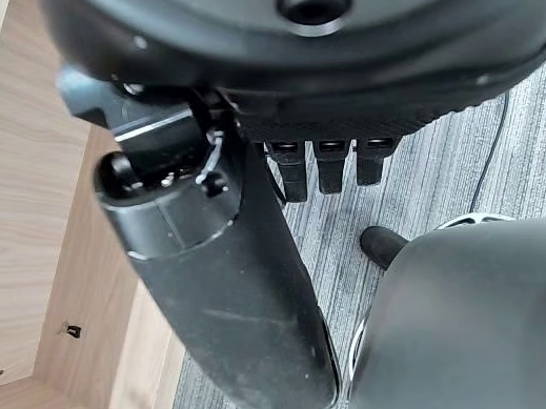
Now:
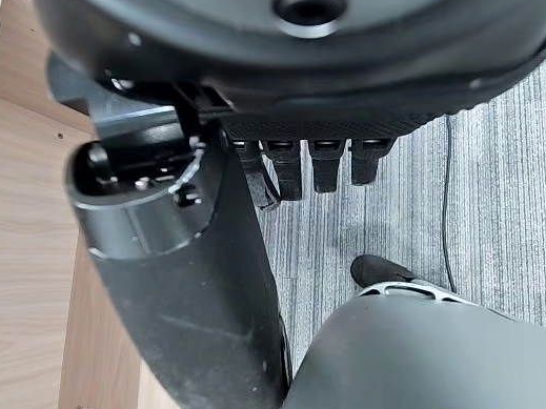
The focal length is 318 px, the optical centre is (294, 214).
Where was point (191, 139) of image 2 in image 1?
moved
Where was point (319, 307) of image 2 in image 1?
[321, 269]
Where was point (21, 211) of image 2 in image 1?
[30, 115]
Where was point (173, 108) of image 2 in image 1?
moved
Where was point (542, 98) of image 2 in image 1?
out of view
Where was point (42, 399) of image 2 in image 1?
[30, 309]
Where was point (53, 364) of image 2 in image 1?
[44, 277]
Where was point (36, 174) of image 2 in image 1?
[50, 77]
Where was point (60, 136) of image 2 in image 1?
hidden
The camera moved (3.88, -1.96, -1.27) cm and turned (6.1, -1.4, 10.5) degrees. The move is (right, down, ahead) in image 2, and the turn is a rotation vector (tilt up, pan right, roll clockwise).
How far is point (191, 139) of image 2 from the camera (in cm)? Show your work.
In image 1: it moved, so can't triangulate
Depth ≈ 6.1 cm
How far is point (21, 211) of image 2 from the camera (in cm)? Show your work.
In image 1: (30, 115)
Lens distortion: small
Corrected for the turn = (30, 115) rotated by (-6.1, 1.4, -10.5) degrees = (38, 199)
Disparity in x = 38 - 21 = 17 px
Pixels from centre = 38 - 294 = -256 px
Depth = (focal length * move right - pixels from centre * move ahead) / disparity = (318 * 3.88 - (-256) * (-1.27)) / 17 = (1233.84 - 325.12) / 17 = 908.72 / 17 = 53.5 cm
